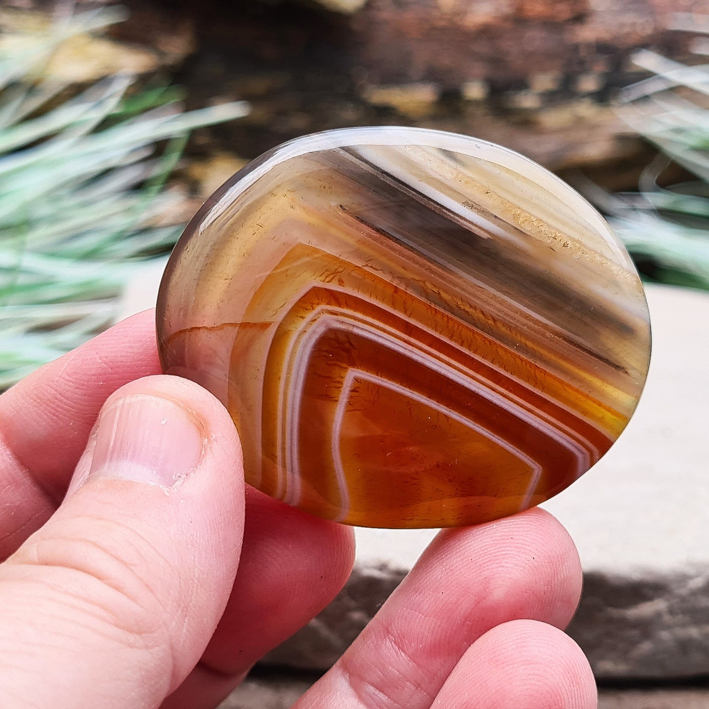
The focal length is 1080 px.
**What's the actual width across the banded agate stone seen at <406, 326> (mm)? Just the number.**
58

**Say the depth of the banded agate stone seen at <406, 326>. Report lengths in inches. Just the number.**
5.0

